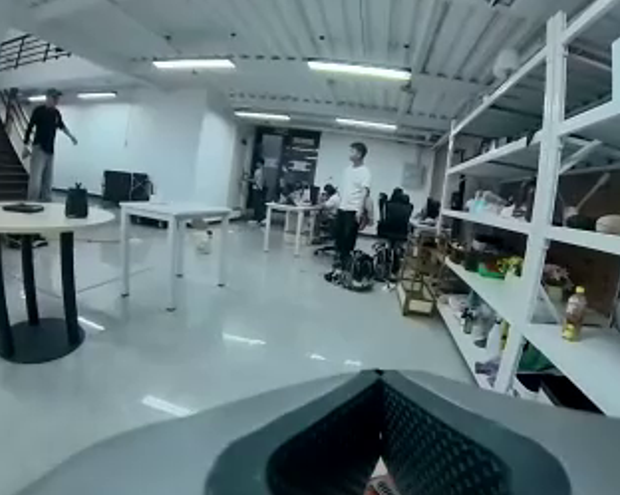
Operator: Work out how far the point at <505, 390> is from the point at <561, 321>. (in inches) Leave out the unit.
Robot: 15.2
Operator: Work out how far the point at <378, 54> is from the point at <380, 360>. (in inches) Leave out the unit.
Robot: 137.2
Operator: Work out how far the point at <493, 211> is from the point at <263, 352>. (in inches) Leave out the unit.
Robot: 70.7
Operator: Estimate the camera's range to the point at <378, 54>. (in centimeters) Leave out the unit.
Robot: 326.3
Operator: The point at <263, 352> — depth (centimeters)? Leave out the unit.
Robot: 184.5
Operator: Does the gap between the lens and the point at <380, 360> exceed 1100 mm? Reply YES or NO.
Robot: YES
